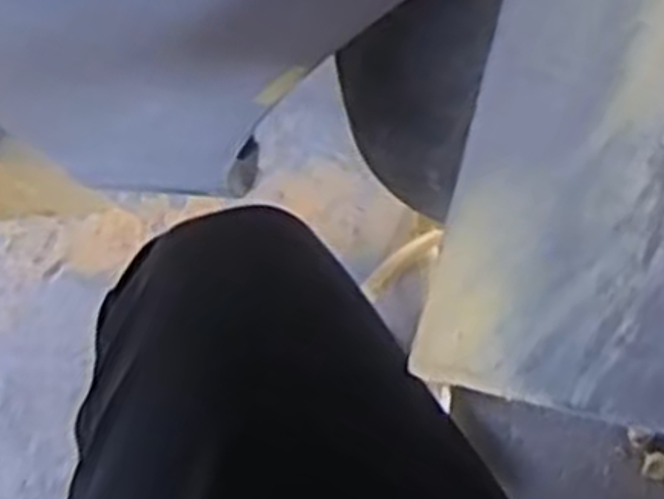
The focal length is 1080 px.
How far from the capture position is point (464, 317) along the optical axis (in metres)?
0.209

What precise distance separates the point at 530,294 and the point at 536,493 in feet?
2.105

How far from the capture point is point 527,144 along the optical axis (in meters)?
0.203

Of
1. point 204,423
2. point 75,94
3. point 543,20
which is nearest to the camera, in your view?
point 543,20

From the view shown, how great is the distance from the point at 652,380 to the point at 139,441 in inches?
16.63

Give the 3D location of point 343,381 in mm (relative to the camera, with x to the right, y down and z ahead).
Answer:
(7, 68, 570)

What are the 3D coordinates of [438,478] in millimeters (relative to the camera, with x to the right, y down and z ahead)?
(55, 117, 565)

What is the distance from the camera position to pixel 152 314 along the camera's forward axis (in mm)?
639

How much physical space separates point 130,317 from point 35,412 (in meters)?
0.272

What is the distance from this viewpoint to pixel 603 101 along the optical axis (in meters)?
0.200

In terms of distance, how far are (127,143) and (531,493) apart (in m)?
0.509

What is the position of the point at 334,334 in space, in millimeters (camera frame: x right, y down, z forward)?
(2, 44, 571)

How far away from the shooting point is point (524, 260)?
20.7cm

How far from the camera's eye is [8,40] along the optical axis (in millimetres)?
323

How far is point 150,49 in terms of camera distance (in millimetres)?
326

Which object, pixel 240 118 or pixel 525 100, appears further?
pixel 240 118

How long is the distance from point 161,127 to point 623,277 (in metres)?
0.226

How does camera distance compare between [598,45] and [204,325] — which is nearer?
[598,45]

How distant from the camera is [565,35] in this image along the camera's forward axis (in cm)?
19.8

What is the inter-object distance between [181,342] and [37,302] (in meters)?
0.344

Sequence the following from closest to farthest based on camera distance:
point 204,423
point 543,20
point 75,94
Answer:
point 543,20
point 75,94
point 204,423

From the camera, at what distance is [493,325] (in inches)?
8.26
